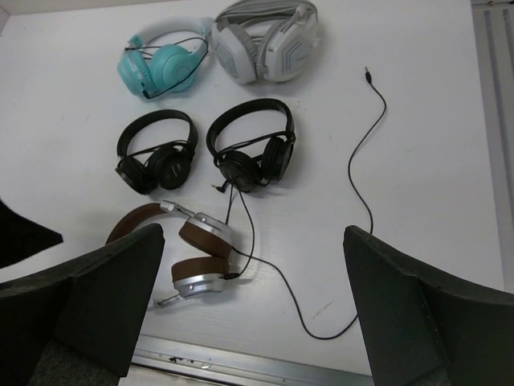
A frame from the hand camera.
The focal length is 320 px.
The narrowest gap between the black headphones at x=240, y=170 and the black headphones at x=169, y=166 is 20 millimetres.
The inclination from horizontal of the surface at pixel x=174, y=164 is 74 deg.
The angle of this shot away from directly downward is 24 deg.
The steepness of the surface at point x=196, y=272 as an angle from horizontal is 3 deg.
